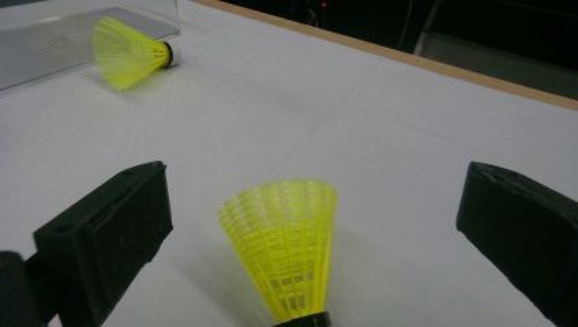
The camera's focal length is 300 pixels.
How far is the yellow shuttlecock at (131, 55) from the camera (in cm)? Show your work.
Actual size ≈ 5.8 cm
Endpoints: (117, 88), (141, 34)
Apparent size = sqrt((141 - 117)^2 + (88 - 34)^2) = 59 px
Depth = focal length * actual size / apparent size = 300 * 5.8 / 59 = 29.5 cm
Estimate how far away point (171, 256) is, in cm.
16.7
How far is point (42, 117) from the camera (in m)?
0.249
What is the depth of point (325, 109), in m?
0.295
